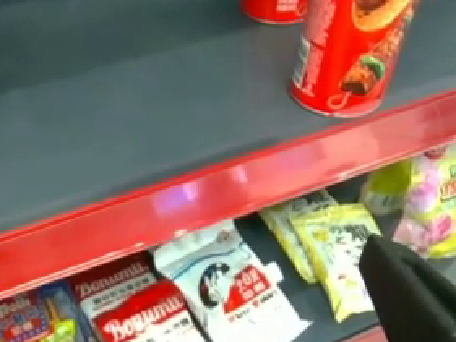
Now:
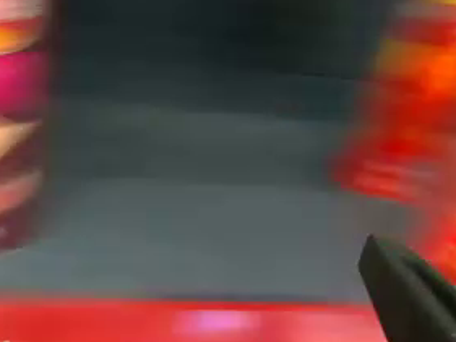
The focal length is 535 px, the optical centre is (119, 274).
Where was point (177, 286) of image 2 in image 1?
[99, 184]
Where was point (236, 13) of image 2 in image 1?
out of view
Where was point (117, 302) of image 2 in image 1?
[43, 220]
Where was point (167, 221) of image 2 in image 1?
[75, 119]
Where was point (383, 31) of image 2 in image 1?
out of view
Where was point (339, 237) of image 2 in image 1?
[254, 79]
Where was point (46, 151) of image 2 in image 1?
out of view
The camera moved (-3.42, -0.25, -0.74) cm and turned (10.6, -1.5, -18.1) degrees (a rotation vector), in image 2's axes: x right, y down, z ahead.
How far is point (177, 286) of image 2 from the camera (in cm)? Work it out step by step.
In image 1: (99, 184)
Lens distortion: small
Without the rotation = (99, 184) rotated by (-10.6, 1.5, 18.1) degrees = (126, 283)
Disparity in x = 126 − 177 = -51 px
Pixels from centre = 126 − 119 = 7 px
Depth = (focal length × move right − pixels from centre × move ahead) ÷ disparity = (535 × (-3.42) − 7 × (-0.74)) ÷ (-51) = (-1829.7 − (-5.18)) ÷ (-51) = -1824.52 ÷ (-51) = 35.8 cm
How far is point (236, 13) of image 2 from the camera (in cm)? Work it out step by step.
In image 1: out of view, so can't triangulate
Depth ≈ 53.1 cm
